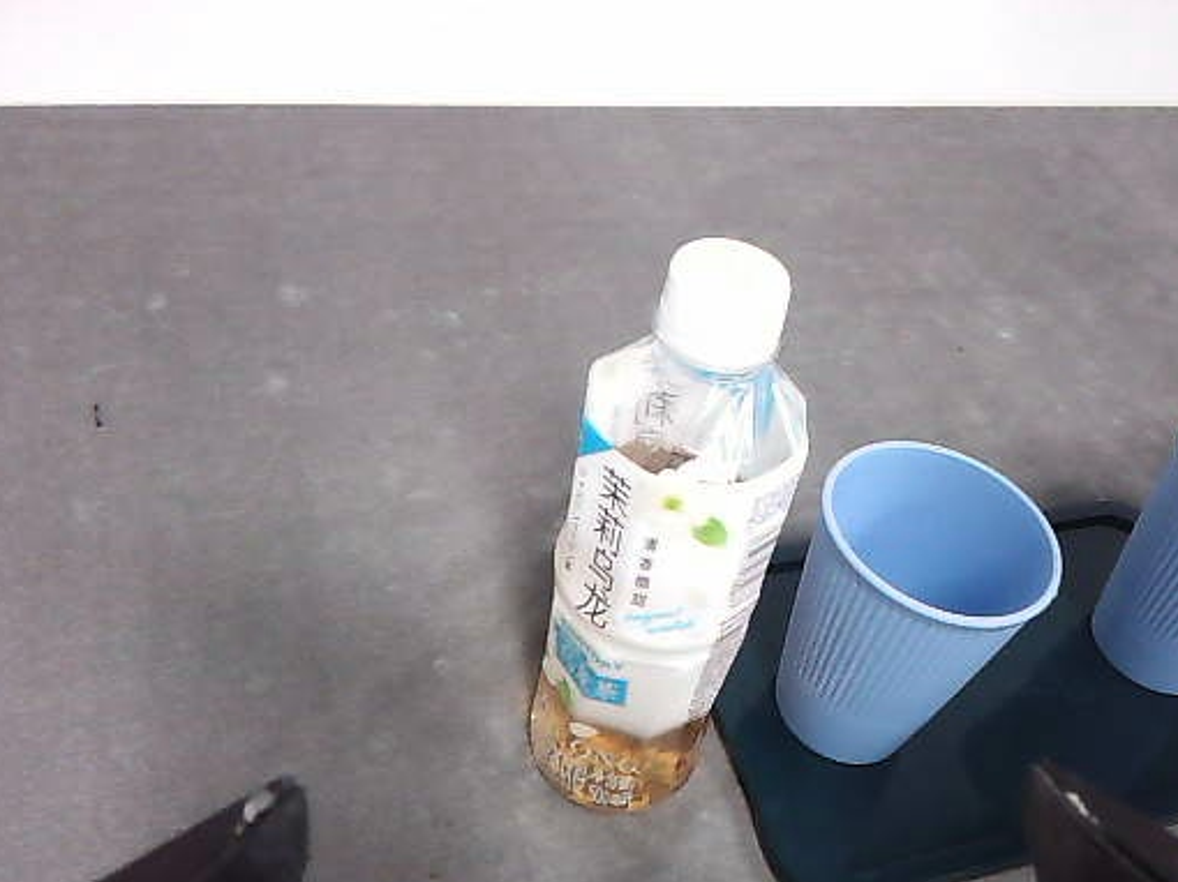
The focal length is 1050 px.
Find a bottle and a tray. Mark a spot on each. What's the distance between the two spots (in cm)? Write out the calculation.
Bottle: at (689, 462), depth ≈ 26.0 cm
Tray: at (853, 836), depth ≈ 38.5 cm
Difference across the image ≈ 14.1 cm
Depth difference = 38.5 - 26.0 = 12.5 cm
Total distance = √(difference across the image² + depth difference²) = √(14.1² + 12.5²) = 18.8 cm
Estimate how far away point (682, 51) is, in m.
0.70
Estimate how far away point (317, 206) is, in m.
0.58
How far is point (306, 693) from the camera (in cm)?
38.6
